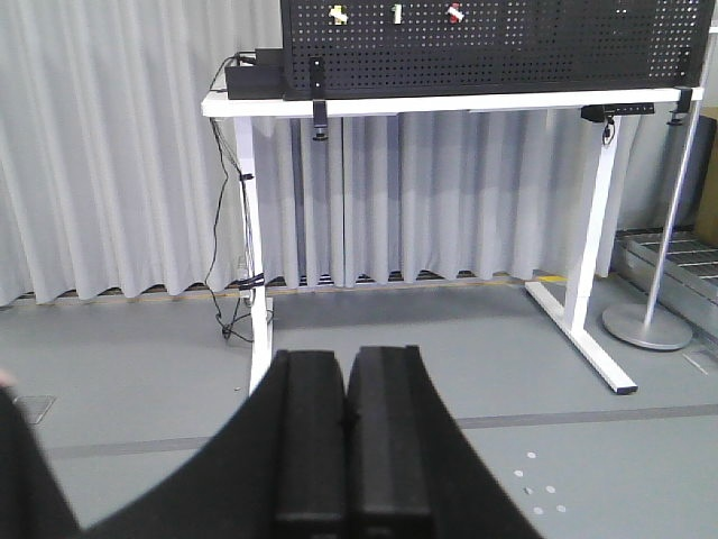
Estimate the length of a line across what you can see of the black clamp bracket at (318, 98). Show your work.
Real size: about 17.9 cm
Opposite edges: (316, 56), (321, 140)
Apparent size = sqrt((321 - 316)^2 + (140 - 56)^2) = 84 px
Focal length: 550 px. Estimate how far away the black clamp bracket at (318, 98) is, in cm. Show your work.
Depth = focal length * real size / apparent size = 550 * 17.9 / 84 = 117.2 cm
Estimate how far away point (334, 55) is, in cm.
120.1
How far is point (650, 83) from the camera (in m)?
1.314
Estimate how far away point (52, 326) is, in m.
1.968
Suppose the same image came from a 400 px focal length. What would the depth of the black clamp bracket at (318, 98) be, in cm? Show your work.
Depth = focal length * real size / apparent size = 400 * 17.9 / 84 = 85.2 cm
